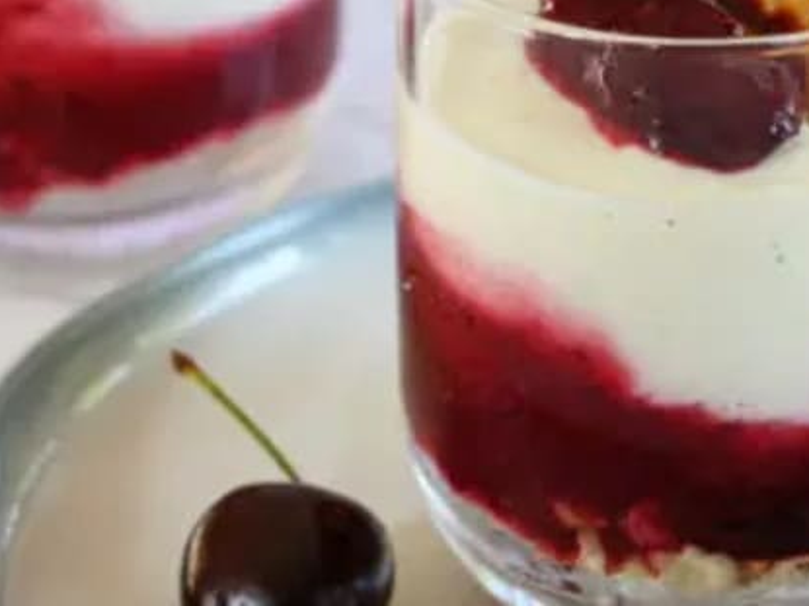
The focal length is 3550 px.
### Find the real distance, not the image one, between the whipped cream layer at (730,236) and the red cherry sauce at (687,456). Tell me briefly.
About 2.8cm.

